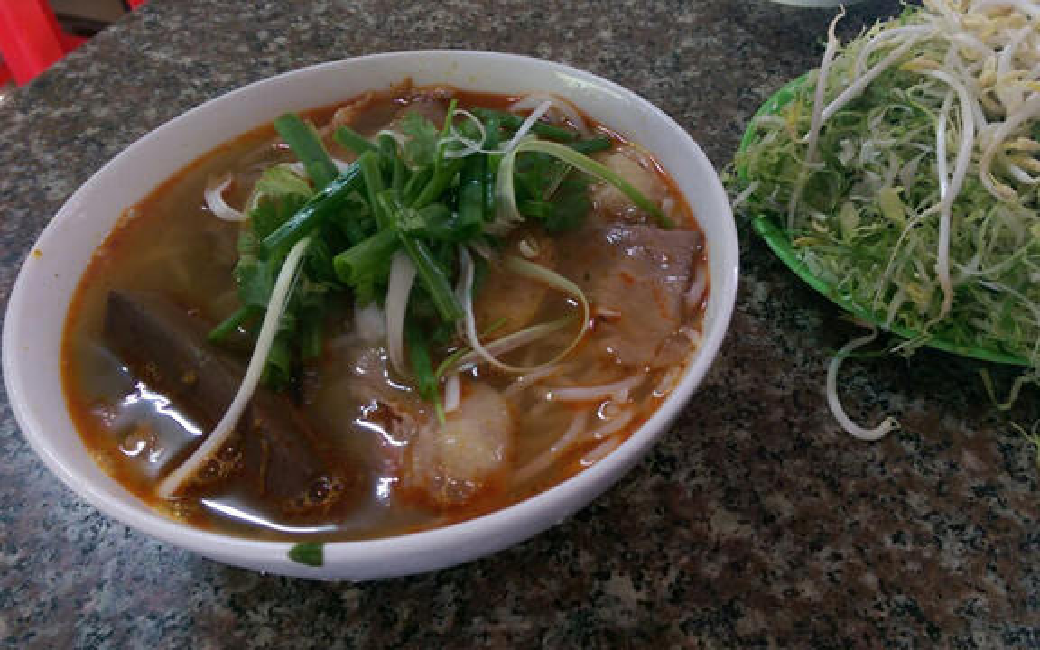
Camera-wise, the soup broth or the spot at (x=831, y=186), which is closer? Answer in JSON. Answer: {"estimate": "soup broth"}
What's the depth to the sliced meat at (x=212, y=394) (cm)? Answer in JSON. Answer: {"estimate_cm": 29.2}
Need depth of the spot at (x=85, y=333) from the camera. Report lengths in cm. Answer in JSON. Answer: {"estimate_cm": 30.7}
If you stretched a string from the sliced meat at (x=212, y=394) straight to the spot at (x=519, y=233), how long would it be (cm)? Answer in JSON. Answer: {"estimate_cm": 9.1}
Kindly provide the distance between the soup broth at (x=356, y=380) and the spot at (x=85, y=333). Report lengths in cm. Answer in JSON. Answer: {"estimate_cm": 7.3}
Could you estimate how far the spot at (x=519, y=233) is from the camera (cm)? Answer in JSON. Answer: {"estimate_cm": 31.9}
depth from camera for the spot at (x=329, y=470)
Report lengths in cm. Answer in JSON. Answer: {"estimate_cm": 28.2}
